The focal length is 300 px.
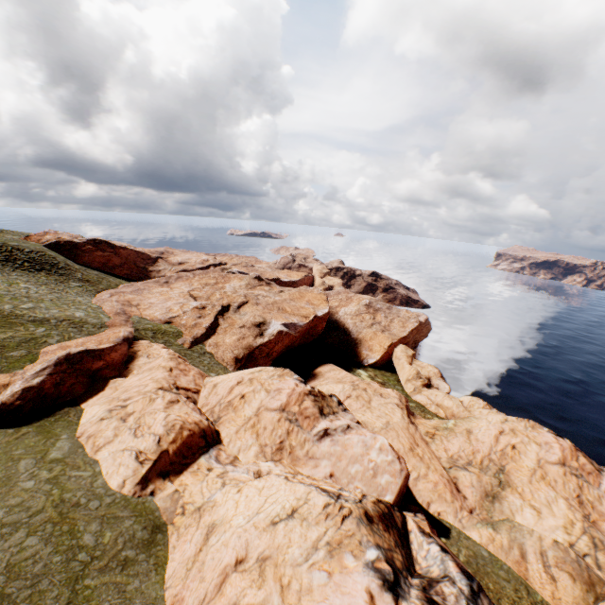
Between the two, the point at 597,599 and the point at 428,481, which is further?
the point at 428,481

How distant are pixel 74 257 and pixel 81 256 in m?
1.32

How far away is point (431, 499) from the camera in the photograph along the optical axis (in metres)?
23.8

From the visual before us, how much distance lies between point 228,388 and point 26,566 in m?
15.3

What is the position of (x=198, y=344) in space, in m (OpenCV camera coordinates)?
(-14.01, 5.64, 40.56)

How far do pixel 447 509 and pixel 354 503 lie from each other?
15.0 metres

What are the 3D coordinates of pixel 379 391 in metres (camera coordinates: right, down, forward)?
(9.25, 10.72, 36.31)

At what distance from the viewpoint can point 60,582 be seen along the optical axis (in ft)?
38.9

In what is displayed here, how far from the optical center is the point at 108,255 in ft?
215

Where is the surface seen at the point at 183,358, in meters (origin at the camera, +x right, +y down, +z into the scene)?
(-12.98, 6.15, 33.09)

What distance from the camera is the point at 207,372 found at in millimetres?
35094

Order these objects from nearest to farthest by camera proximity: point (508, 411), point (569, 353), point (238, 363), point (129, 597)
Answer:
point (129, 597), point (238, 363), point (508, 411), point (569, 353)

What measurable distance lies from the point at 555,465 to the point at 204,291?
5671 centimetres

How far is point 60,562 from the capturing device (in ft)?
40.9

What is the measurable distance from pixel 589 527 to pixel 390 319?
46661 millimetres

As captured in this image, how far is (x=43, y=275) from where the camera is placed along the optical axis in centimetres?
4697

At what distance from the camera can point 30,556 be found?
40.3 ft

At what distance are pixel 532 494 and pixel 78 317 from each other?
1954 inches

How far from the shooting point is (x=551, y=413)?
162ft

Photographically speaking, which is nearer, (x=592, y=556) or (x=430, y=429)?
(x=592, y=556)

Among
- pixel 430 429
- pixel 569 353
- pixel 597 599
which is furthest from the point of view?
pixel 569 353

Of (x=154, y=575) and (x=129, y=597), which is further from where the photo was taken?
(x=154, y=575)

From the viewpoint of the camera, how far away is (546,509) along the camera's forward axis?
23984 mm
